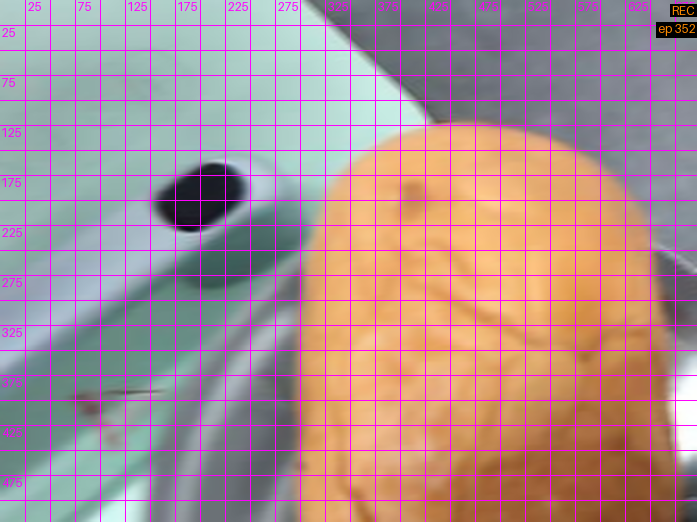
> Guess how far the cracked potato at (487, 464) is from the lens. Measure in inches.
4
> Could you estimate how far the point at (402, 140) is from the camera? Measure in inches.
5
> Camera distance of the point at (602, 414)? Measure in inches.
4
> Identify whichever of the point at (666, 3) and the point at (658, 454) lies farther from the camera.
point at (666, 3)
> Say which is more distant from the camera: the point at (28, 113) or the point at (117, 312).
point at (28, 113)
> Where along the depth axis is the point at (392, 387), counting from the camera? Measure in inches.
4
